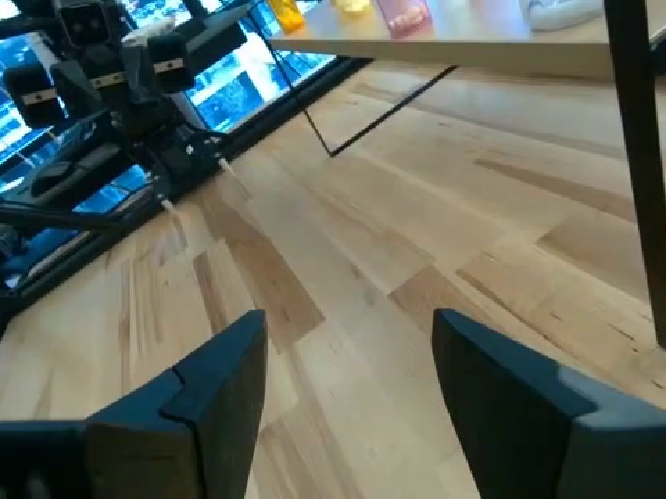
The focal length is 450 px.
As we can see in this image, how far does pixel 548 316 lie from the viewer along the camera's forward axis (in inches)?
9.84

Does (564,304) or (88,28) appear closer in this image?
(564,304)

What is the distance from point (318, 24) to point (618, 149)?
25.0 centimetres

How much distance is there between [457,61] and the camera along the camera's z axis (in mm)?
198

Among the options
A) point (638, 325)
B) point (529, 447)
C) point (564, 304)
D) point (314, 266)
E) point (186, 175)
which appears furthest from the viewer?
point (186, 175)

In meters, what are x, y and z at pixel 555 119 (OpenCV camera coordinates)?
(0.184, -0.108, 0.379)

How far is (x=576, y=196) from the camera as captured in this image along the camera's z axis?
0.31m

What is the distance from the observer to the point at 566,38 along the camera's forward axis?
147mm

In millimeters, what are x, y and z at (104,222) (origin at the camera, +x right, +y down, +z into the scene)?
(-345, -41, 662)

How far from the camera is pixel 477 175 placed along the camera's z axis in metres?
0.37

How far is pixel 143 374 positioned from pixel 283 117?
0.47 metres

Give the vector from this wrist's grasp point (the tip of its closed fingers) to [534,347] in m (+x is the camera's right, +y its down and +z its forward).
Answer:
(0.100, 0.033, 0.131)

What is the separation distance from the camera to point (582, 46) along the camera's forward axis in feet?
0.46

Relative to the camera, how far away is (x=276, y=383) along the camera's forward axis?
0.31 meters

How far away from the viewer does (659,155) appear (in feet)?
0.47

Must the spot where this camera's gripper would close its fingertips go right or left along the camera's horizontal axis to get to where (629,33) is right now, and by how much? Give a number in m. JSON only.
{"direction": "right", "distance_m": 0.073}

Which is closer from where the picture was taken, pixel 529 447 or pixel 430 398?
pixel 529 447

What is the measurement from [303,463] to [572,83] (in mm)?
387

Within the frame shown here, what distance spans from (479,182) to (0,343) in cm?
66.8

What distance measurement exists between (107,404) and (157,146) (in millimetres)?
405

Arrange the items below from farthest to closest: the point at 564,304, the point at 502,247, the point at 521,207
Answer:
1. the point at 521,207
2. the point at 502,247
3. the point at 564,304

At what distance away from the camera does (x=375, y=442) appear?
0.24 m

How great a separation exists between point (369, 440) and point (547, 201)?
7.89 inches

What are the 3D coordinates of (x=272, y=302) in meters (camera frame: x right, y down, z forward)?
(-0.051, 0.045, 0.376)

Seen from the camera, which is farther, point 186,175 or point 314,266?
point 186,175

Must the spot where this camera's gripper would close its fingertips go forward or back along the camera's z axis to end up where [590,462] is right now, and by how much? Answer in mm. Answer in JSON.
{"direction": "back", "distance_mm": 53}

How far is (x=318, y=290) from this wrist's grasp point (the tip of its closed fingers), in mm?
252
